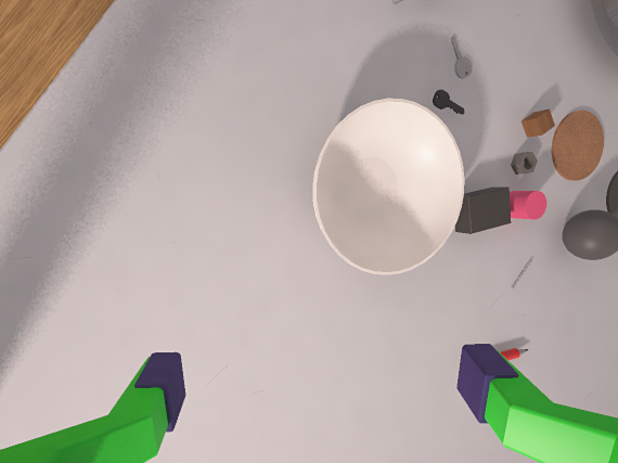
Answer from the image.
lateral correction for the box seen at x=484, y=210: 22.8 cm to the right.
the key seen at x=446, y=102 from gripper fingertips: 44.2 cm.
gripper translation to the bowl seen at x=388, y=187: 10.9 cm to the right, then 0.1 cm up, then 35.5 cm forward.
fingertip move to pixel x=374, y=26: 8.7 cm to the right, then 16.6 cm up, then 38.0 cm forward.
